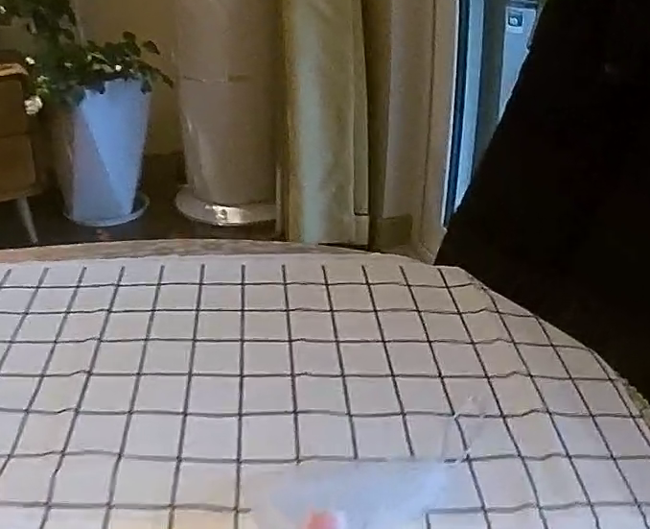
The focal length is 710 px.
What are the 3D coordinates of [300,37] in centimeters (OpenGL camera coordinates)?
(-3.6, 51.6, -157.2)

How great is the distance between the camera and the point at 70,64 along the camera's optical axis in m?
1.64

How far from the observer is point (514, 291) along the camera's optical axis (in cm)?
73.2

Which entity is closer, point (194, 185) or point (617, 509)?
point (617, 509)

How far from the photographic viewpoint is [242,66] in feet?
5.66

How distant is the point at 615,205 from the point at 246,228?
1329mm

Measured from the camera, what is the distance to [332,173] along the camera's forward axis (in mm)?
1712

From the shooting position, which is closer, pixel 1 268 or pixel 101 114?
pixel 1 268

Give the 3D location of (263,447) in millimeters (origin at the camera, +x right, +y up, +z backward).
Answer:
(-39, -118, -451)

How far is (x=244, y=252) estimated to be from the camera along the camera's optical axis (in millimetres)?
707

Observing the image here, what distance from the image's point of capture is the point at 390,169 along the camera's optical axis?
1.73 metres

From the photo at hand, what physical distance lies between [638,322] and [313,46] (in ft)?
3.82

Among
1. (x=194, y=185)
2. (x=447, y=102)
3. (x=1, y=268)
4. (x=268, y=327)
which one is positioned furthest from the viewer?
(x=194, y=185)

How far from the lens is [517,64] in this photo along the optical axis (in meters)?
1.70

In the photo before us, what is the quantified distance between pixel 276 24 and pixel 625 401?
1382mm

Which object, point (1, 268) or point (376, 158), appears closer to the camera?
point (1, 268)

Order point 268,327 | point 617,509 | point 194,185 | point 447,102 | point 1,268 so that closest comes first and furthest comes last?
point 617,509 → point 268,327 → point 1,268 → point 447,102 → point 194,185

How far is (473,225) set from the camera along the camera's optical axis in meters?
0.82

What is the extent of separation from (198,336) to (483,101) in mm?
1338

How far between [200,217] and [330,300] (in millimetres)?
1333

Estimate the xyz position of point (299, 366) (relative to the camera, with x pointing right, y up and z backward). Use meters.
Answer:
(-0.019, -0.077, -0.538)

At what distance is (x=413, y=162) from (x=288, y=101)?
33.2cm

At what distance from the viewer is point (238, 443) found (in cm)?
45.4
